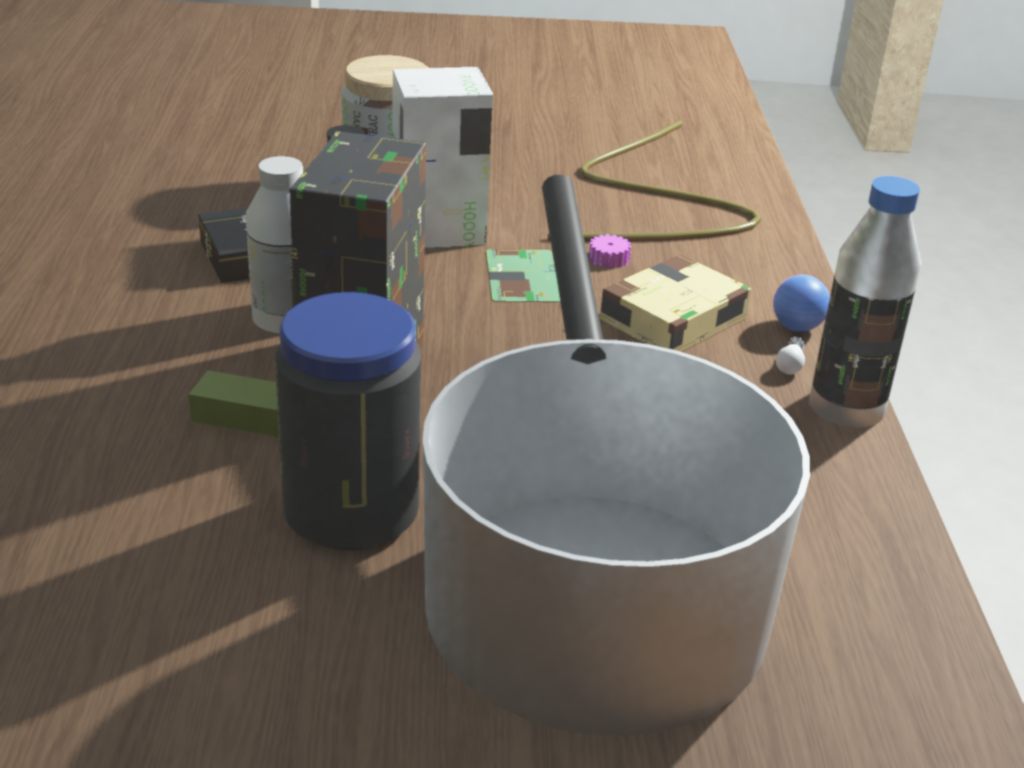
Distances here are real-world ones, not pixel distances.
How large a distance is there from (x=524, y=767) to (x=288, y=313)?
10.98 inches

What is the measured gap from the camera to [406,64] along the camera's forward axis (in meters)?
1.158

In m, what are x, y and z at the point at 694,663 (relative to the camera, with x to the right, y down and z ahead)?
(0.090, 0.138, 0.665)

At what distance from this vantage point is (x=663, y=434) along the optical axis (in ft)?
2.643

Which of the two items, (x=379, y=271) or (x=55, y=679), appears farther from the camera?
(x=379, y=271)

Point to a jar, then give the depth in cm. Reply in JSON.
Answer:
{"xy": [349, 419], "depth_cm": 73.5}

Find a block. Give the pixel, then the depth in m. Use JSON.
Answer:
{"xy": [235, 403], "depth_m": 0.878}

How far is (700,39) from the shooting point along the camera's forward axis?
1603 millimetres

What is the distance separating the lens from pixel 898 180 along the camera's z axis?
34.06 inches

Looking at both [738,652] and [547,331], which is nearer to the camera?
[738,652]

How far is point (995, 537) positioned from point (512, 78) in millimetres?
1231

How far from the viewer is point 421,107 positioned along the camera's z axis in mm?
1050

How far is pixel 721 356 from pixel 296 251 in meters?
0.329

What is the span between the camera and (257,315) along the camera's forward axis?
3.267 feet

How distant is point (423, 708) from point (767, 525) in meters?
0.218

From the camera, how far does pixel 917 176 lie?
3.425m

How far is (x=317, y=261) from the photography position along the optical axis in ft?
2.824

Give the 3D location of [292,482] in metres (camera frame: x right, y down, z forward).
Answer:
(-0.126, 0.057, 0.775)

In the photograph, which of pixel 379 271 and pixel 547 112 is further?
pixel 547 112
